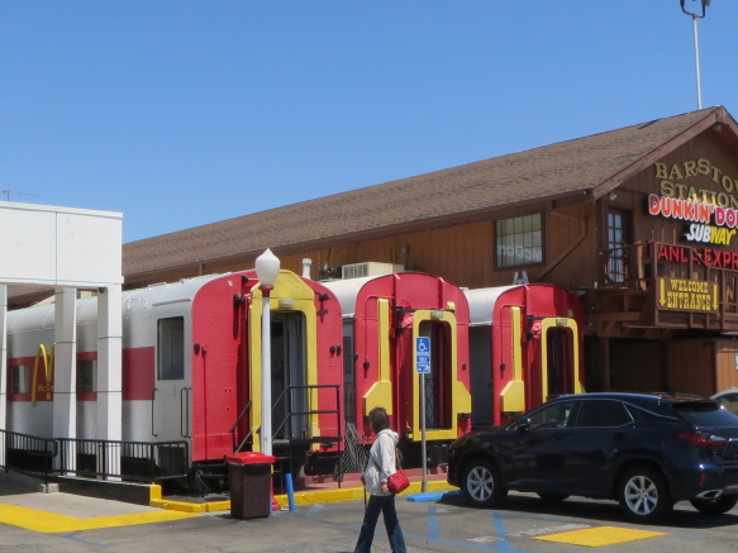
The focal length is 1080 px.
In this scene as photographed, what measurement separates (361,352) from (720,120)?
12.3 metres

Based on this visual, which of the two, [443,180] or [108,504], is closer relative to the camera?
[108,504]

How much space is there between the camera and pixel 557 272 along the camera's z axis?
24.3 metres

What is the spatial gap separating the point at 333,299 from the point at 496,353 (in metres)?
4.49

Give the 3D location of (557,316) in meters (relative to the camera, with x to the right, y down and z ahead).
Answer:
(3.94, 0.85, 22.49)

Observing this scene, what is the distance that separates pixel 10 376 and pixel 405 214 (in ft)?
33.6

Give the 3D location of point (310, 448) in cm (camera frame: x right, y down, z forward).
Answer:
(-93, 274, 1715)

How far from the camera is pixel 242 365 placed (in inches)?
674

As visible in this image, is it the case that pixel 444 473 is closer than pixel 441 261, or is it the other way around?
pixel 444 473

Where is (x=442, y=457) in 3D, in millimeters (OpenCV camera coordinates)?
(1399, 3446, 20473)

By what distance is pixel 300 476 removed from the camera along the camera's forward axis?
17.3m

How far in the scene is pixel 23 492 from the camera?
1745 centimetres

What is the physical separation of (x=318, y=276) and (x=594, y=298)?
8.79 meters

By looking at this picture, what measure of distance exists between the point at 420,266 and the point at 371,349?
26.9 feet

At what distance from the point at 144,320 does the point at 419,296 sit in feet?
17.1

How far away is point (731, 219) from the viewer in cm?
2714

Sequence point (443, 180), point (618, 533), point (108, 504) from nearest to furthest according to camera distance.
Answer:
1. point (618, 533)
2. point (108, 504)
3. point (443, 180)

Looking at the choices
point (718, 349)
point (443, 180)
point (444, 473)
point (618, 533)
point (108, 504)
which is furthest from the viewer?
point (443, 180)

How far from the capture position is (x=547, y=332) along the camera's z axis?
883 inches

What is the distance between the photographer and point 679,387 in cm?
2508

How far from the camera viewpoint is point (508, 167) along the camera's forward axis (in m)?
28.5

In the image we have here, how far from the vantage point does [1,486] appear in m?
17.9

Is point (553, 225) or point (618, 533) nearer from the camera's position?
point (618, 533)
